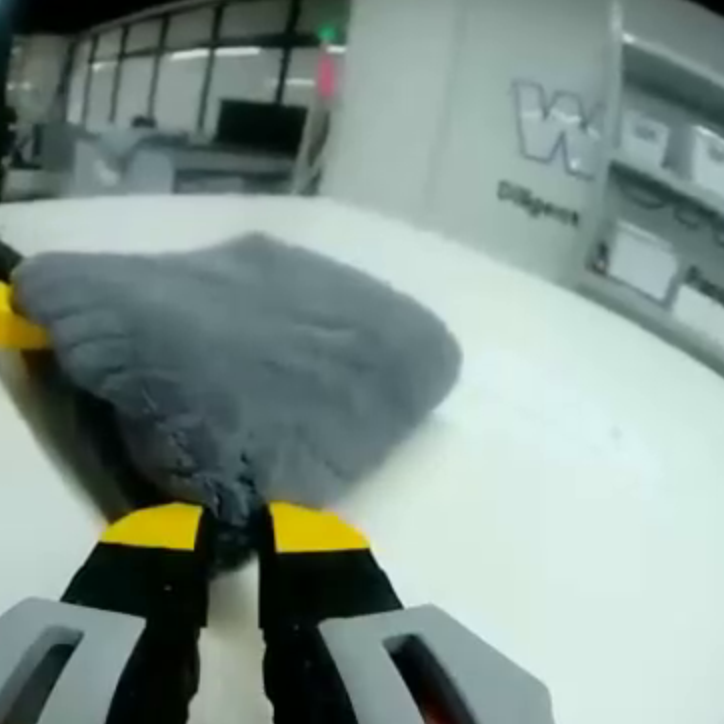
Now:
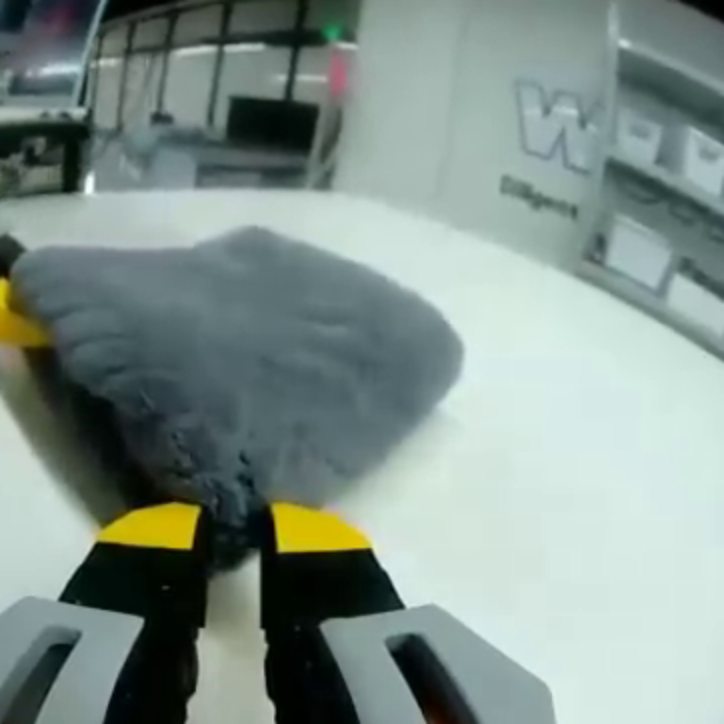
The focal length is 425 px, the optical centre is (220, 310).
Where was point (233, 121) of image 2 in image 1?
[222, 125]
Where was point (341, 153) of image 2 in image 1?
[328, 157]
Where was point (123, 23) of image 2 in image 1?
[116, 26]
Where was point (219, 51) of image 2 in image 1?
[210, 54]
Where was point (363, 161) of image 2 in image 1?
[351, 165]
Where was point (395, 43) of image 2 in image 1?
[386, 42]
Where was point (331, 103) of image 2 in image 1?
[319, 106]
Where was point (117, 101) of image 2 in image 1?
[109, 104]
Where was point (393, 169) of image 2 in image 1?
[383, 174]
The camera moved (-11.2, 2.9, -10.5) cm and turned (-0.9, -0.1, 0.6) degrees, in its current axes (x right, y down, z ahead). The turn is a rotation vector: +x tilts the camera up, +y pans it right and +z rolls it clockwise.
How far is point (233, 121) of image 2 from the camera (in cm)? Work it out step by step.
Same point in image 1: (222, 125)
Lens distortion: too large to triangulate
Estimated depth ≈ 366.2 cm
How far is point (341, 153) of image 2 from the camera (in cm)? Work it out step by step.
Same point in image 1: (328, 157)
Lens distortion: too large to triangulate
Estimated depth ≈ 263.2 cm
